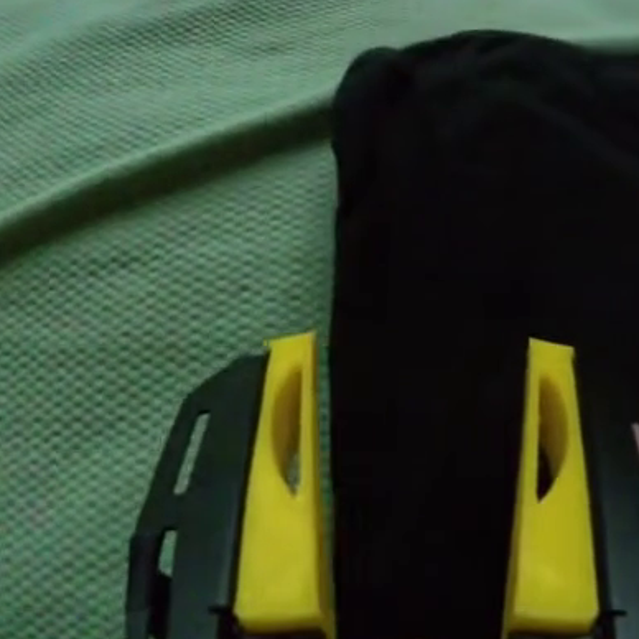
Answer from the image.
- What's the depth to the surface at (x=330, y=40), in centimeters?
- 33.3 centimeters.
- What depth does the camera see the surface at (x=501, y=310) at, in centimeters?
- 15.7 centimeters.
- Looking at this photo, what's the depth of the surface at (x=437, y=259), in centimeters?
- 16.7 centimeters.
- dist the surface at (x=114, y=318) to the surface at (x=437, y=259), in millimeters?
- 169 millimeters.
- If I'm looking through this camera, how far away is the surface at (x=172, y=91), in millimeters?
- 301 millimeters.
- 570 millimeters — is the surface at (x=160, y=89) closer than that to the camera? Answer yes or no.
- Yes.
